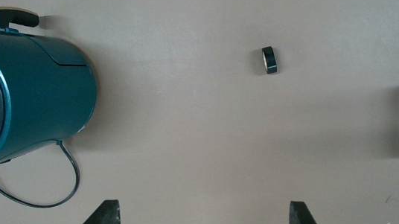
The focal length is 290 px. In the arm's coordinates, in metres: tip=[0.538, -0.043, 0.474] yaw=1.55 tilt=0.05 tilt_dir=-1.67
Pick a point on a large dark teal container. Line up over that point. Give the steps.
Large dark teal container: at (34, 104)
Spot straight below the gripper: (228, 121)
Offset right in the picture ≈ -0.288 m
Offset up in the picture ≈ 0.055 m
Picture right, in the arm's axes = (cos(yaw), sin(yaw)) = (cos(1.55), sin(1.55)) = (0.021, 1.000)
Picture up, in the arm's axes = (-sin(yaw), cos(yaw)) = (-1.000, 0.021)
Move = offset right × picture right + offset up × picture up = -0.288 × (0.021, 1.000) + 0.055 × (-1.000, 0.021) = (-0.061, -0.287) m
New position = tip + move = (0.538, -0.043) + (-0.061, -0.287) = (0.477, -0.330) m
Distance to move = √((-0.061)² + (-0.287)²) = 0.293 m
Lined up to begin with (within 0.02 m)? 0.293 ≥ 0.02, so no
